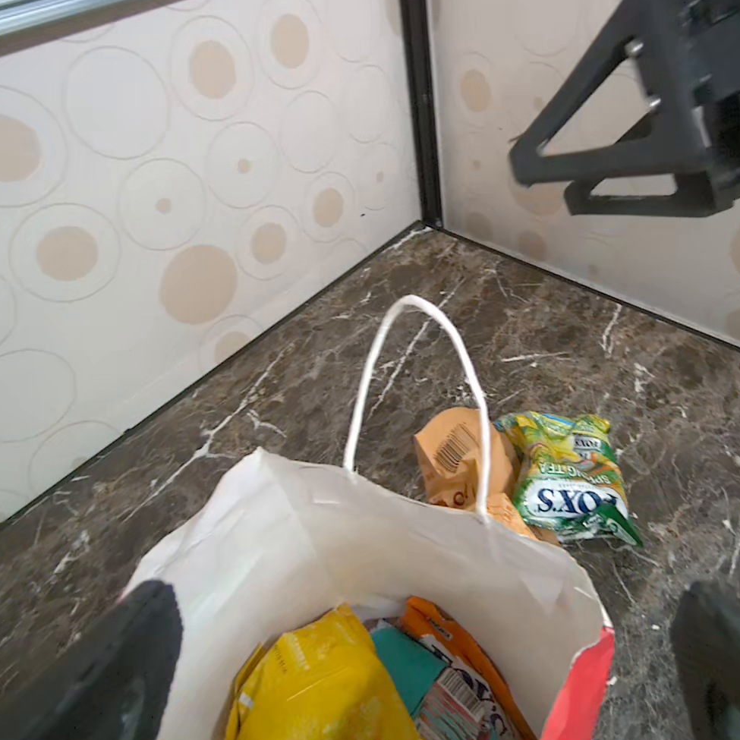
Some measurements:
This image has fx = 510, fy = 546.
If the gripper must move toward the yellow packet at <325, 700>, should it shift left or right in the camera image? -> left
If horizontal pixel positions are counted from the image's left edge, is the yellow packet at <325, 700>'s value larger or smaller than the gripper's? -> smaller
